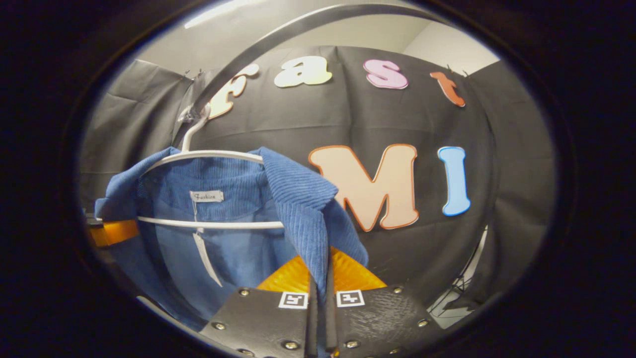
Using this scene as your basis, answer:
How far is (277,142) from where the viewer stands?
46.6 centimetres

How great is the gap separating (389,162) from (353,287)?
1.432 ft

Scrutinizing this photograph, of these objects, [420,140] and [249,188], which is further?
[420,140]

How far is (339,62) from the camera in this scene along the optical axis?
51.0cm

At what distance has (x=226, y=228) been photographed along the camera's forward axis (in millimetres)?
151

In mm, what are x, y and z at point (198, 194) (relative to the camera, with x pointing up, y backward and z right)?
(-16, -146, -141)

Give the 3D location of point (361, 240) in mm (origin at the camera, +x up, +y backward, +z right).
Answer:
(-193, -431, 127)

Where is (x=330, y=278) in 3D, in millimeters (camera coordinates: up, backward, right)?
(-68, -83, 7)

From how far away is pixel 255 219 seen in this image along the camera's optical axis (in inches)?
6.45

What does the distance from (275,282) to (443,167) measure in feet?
1.987

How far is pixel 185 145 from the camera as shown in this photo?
0.440 feet

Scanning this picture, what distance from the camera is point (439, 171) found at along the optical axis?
43.6cm

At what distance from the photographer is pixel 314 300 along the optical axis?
0.198ft

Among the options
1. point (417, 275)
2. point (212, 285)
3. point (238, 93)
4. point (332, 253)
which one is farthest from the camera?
point (238, 93)

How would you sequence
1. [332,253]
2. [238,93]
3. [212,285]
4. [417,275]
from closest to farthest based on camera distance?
1. [332,253]
2. [212,285]
3. [417,275]
4. [238,93]

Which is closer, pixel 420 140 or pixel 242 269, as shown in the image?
pixel 242 269

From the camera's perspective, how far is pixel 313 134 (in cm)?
46.2

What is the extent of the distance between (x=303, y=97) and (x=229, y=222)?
51.6 centimetres

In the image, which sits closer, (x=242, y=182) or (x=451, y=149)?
(x=242, y=182)

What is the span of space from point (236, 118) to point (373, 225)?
618 millimetres

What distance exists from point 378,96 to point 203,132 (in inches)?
27.30

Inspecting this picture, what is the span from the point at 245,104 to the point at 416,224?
30.38 inches

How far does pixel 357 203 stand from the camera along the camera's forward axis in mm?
427
